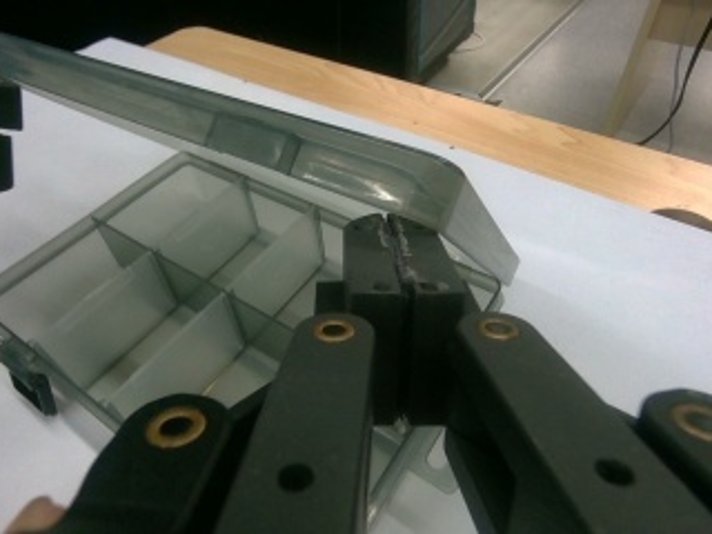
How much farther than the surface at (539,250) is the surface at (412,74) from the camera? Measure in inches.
51.8
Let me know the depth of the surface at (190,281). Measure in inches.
8.7
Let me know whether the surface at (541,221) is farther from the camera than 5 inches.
yes
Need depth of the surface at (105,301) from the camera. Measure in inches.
8.5
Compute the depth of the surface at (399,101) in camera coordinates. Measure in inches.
16.9
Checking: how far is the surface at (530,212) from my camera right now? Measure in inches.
11.6
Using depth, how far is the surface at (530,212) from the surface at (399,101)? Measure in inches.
7.4
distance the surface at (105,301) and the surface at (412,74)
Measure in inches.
61.0
